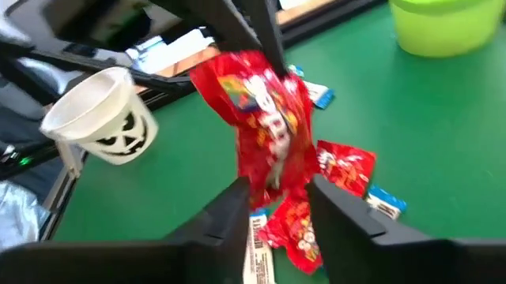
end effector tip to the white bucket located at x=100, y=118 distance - 14.4 in
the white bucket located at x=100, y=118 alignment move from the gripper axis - 9.6 in left / 1.8 in down
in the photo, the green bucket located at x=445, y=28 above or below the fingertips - above
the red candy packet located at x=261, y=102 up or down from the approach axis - up
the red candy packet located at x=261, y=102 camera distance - 4.3 in
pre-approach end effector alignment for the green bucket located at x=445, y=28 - 8.2 in right / 3.0 in up
